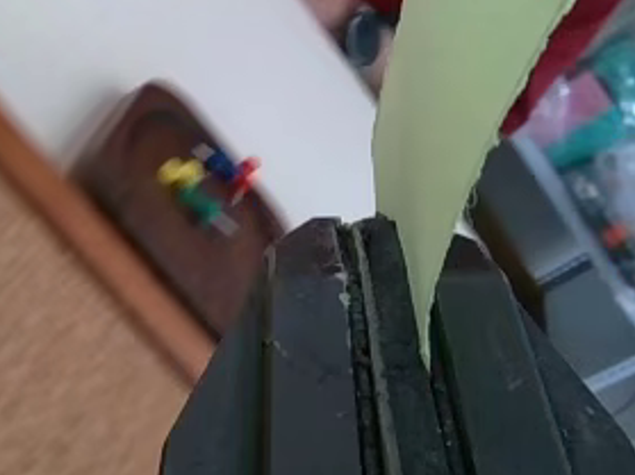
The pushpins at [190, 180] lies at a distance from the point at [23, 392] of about 5 in.
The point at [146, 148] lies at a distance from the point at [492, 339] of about 9 in.
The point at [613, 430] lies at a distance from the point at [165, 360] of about 7 in.
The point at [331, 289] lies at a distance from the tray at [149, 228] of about 7 in.
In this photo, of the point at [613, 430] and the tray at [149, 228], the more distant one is the tray at [149, 228].
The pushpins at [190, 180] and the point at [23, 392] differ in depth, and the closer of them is the point at [23, 392].
